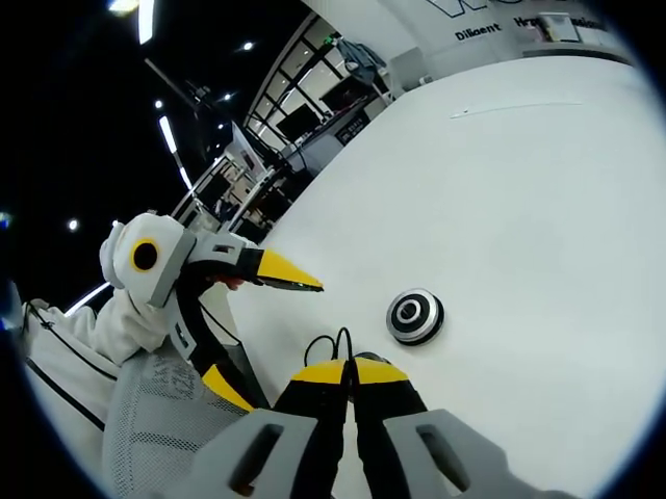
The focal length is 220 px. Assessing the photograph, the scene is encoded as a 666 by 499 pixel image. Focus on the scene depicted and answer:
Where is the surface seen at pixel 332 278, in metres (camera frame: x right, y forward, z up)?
(-0.014, 0.280, -0.028)

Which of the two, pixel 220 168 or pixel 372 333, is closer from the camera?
pixel 372 333

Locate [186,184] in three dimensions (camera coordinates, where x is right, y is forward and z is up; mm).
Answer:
(-3867, 4218, 1759)

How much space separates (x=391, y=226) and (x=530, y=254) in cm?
16.8

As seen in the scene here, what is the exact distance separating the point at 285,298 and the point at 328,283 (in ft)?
0.29

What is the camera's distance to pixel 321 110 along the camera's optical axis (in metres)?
3.35

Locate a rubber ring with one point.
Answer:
(340,339)

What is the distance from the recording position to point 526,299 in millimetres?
110

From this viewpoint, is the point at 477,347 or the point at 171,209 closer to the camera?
the point at 477,347

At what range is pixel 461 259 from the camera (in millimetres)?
170

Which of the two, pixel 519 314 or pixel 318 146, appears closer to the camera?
pixel 519 314

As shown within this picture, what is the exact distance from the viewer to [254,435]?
0.04 meters

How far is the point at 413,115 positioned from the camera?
1.699 feet

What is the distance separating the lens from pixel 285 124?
2283mm

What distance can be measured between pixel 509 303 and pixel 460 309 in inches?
1.52

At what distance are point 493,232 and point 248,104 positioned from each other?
527.4 centimetres

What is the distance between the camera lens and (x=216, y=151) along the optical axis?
14.273ft

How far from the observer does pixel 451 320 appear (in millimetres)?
144
